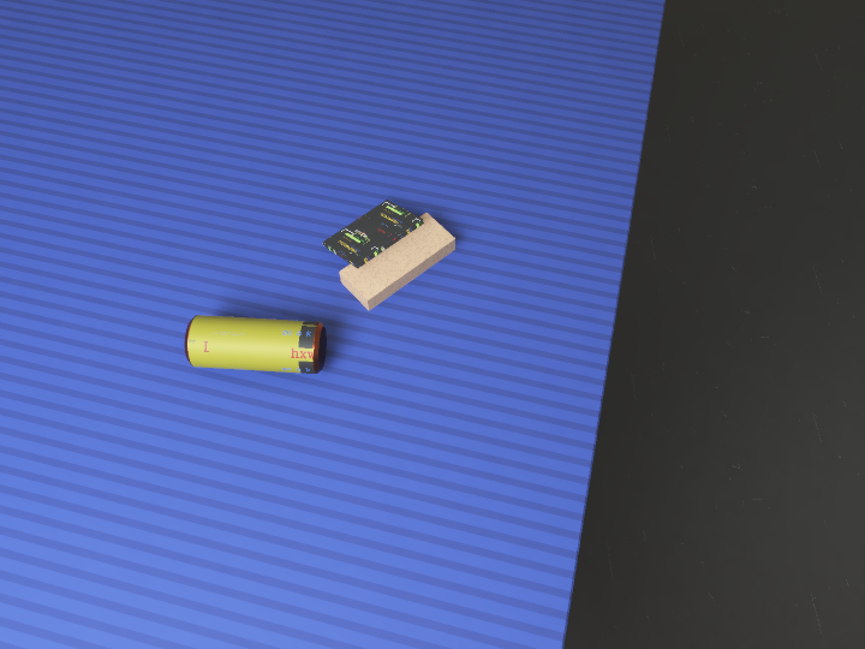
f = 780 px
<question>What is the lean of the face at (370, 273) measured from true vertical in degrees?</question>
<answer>90</answer>
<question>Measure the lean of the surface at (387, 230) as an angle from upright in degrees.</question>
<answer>68</answer>
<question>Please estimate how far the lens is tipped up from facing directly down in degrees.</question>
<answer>31</answer>
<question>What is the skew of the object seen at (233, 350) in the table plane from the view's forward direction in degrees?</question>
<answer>86</answer>
